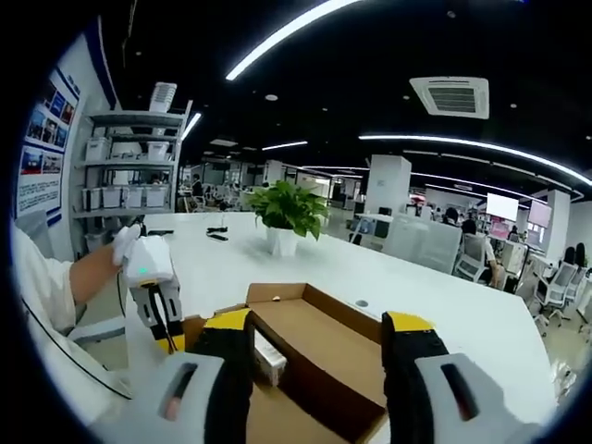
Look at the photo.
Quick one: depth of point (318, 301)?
397 millimeters
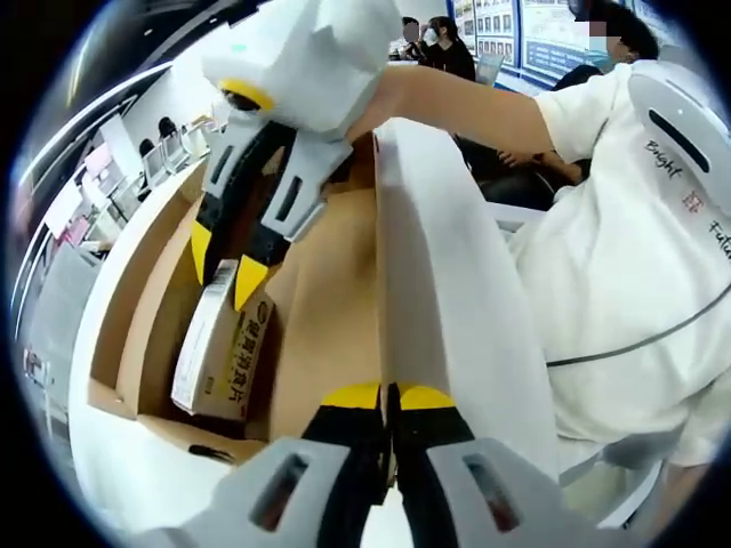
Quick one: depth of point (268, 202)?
121 millimeters
